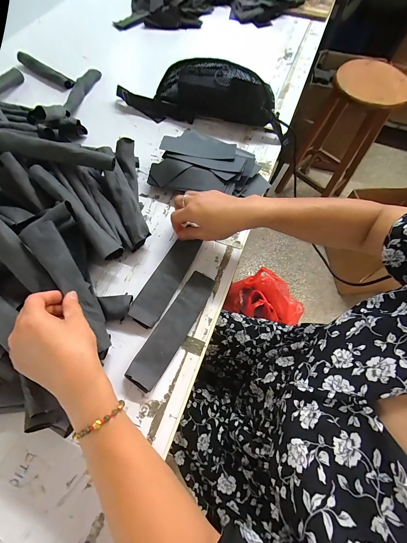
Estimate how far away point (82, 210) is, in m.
0.338
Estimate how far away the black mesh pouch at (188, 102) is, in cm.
54.4
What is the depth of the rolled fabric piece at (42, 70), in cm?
62.1
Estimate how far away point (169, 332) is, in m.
0.357
